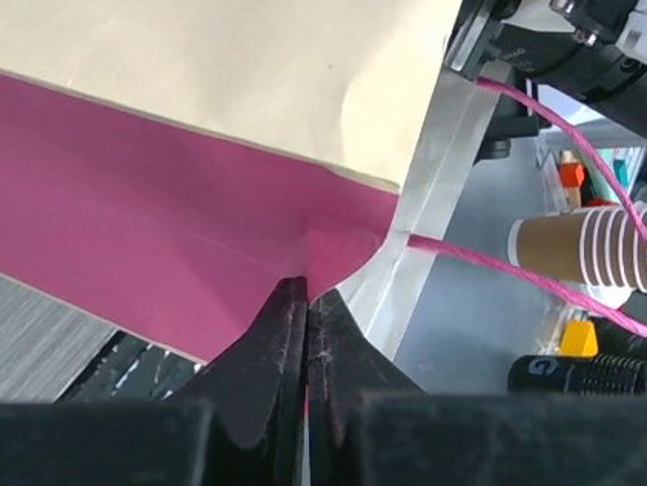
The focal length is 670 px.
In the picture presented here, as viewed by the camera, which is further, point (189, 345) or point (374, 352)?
point (189, 345)

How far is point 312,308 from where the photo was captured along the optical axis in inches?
4.78

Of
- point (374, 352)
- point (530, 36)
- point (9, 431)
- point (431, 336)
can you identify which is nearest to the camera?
point (9, 431)

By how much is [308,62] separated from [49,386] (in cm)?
30.3

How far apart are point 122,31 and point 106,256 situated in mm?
63

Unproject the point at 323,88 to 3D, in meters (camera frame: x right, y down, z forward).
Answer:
(0.000, -0.028, 0.117)

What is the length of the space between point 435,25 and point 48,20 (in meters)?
0.077

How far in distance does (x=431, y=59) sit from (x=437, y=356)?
23.32 inches

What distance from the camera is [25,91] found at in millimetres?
134

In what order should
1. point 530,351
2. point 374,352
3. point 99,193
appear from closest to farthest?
point 374,352 < point 99,193 < point 530,351

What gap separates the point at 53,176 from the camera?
0.504 ft

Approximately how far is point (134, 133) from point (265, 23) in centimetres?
3.3

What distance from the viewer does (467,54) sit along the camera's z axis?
7.32 inches

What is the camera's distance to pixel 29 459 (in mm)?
32

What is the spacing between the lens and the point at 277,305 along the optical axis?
0.122 m

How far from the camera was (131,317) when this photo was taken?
0.182 meters

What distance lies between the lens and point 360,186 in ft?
0.376

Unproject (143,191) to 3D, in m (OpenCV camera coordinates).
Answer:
(-0.039, -0.011, 0.142)

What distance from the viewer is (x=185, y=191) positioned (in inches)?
5.32

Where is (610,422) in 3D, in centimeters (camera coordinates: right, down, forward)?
(1.4, 0.9, 3.4)

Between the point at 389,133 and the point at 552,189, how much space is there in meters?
0.836

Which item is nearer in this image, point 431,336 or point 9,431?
point 9,431

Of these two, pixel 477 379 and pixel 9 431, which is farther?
pixel 477 379
